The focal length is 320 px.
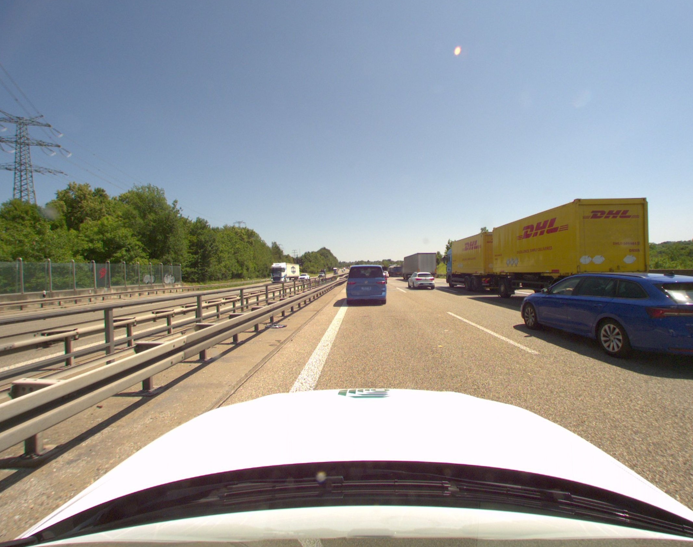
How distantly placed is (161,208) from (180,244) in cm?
523

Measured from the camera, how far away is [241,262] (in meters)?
78.6

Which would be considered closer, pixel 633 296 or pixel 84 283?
pixel 633 296

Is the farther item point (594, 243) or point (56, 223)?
point (56, 223)

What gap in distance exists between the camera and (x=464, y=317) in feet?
33.2

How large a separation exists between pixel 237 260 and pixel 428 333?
6734 centimetres

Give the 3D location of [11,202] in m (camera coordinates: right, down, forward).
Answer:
(-47.26, -9.92, 46.70)

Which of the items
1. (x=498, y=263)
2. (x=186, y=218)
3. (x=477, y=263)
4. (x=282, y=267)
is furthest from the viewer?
(x=282, y=267)

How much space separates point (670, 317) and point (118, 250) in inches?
1721

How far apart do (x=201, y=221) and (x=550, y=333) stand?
2248 inches

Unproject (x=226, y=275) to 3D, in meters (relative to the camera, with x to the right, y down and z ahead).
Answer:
(-24.87, 0.37, 67.13)

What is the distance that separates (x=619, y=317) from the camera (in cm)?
511

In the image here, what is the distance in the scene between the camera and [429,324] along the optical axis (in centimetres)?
879

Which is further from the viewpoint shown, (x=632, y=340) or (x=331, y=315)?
(x=331, y=315)

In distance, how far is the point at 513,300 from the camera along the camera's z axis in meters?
15.4

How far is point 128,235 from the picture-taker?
36.8 meters

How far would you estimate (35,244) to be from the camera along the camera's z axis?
2751 cm

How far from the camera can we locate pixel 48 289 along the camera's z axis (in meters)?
25.5

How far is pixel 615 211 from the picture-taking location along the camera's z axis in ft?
35.1

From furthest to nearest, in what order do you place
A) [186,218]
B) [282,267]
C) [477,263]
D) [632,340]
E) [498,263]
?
[282,267]
[186,218]
[477,263]
[498,263]
[632,340]

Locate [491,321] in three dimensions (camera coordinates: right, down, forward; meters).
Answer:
(4.39, 1.42, 9.34)

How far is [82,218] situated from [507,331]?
5389 cm

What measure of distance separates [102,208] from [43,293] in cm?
2651
